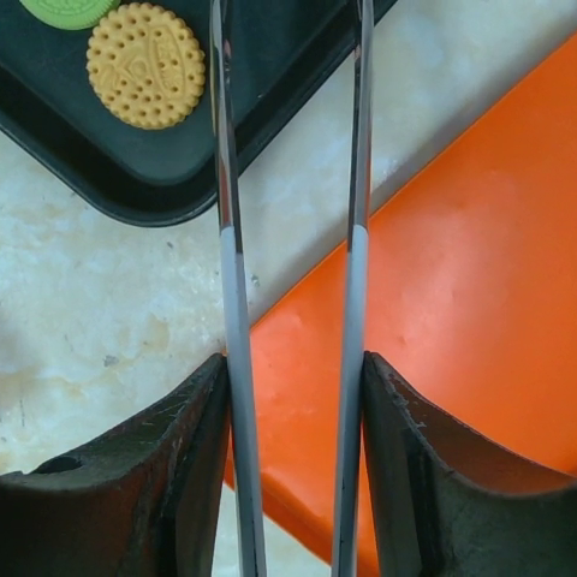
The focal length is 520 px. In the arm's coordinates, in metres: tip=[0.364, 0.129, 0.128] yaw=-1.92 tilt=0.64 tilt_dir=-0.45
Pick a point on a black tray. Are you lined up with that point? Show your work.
Black tray: at (9, 60)
Going straight down, the gripper lands at: (285, 280)
Offset right in the image: about -0.117 m
Offset up in the image: about 0.098 m
Image right, in the arm's axes = (cos(yaw), sin(yaw)) = (cos(-1.92), sin(-1.92)) = (-0.342, -0.940)
Image up, in the arm's axes = (-sin(yaw), cos(yaw)) = (0.940, -0.342)
Move = offset right * image right + offset up * image up = -0.117 * (-0.342, -0.940) + 0.098 * (0.940, -0.342) = (0.132, 0.076) m
New position = tip + move = (0.364, 0.129) + (0.132, 0.076) = (0.496, 0.205) m
Distance to move = sqrt(0.132^2 + 0.076^2) = 0.152 m
Lined up (within 0.02 m)? 0.152 >= 0.02, so no
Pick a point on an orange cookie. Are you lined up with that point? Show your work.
Orange cookie: at (147, 57)
Going straight down, the gripper lands at: (285, 280)
Offset right in the image: about -0.057 m
Offset up in the image: about 0.098 m
Image right, in the arm's axes = (cos(yaw), sin(yaw)) = (cos(-1.92), sin(-1.92)) = (-0.342, -0.940)
Image up, in the arm's axes = (-sin(yaw), cos(yaw)) = (0.940, -0.342)
Move = offset right * image right + offset up * image up = -0.057 * (-0.342, -0.940) + 0.098 * (0.940, -0.342) = (0.112, 0.020) m
New position = tip + move = (0.364, 0.129) + (0.112, 0.020) = (0.476, 0.149) m
Distance to move = sqrt(0.112^2 + 0.020^2) = 0.114 m
Lined up (within 0.02 m)? 0.114 >= 0.02, so no
